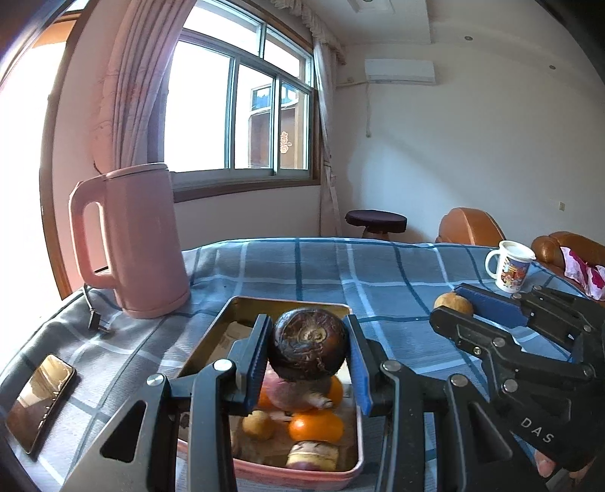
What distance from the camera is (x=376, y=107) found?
2.136 m

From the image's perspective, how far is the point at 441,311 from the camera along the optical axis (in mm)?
115

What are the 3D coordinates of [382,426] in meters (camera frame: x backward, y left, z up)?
(-0.159, -0.069, -0.147)

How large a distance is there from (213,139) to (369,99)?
1923mm

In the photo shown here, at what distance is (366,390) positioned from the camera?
70 mm

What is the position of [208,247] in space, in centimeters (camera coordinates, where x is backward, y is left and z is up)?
(-45.7, 20.0, 2.8)

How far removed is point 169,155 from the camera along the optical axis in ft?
3.310

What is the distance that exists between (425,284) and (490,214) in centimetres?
241.9

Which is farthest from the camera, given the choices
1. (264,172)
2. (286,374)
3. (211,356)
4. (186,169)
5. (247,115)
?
(264,172)

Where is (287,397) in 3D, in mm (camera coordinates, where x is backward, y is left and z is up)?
(-138, 11, -93)

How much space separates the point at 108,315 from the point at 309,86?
8.333ft

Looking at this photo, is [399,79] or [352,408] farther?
[399,79]

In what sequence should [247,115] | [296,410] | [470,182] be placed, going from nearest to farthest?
[296,410]
[247,115]
[470,182]

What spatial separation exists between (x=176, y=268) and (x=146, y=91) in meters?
0.873

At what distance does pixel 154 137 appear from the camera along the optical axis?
814 mm

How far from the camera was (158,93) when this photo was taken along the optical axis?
0.726m

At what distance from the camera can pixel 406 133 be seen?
2103 mm

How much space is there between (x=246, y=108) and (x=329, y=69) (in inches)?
47.56

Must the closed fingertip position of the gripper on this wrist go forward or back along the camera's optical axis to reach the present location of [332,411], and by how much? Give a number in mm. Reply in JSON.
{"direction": "forward", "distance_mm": 24}

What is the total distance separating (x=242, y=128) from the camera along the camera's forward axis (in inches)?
57.57

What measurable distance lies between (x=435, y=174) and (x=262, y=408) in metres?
2.657

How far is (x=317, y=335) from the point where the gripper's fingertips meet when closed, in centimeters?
3.1

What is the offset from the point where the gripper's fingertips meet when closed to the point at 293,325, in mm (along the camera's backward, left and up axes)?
(26, 5, 5)

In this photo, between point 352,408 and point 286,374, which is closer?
point 286,374

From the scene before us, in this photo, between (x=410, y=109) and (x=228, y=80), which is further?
(x=410, y=109)

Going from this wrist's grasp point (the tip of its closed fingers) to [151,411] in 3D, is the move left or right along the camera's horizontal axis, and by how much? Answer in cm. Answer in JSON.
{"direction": "left", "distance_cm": 4.6}

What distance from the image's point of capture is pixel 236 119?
1316mm
